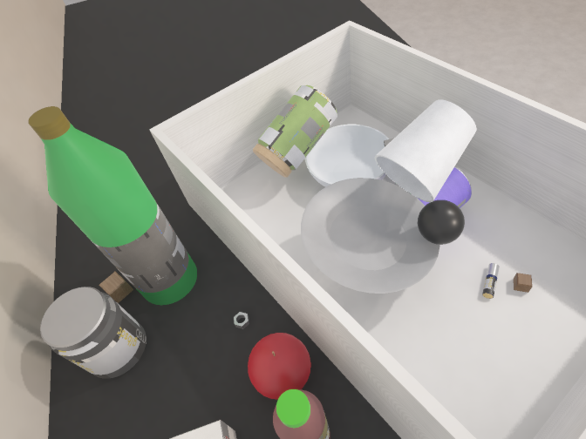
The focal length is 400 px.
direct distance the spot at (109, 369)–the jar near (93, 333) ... 8.0cm
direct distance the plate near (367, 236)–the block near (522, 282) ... 21.5cm
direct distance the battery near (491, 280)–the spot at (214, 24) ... 99.2cm
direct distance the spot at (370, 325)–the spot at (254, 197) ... 30.3cm
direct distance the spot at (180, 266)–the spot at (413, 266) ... 31.9cm
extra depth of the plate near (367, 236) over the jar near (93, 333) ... 7.0cm
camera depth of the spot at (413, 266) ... 50.2cm
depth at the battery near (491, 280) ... 53.5cm
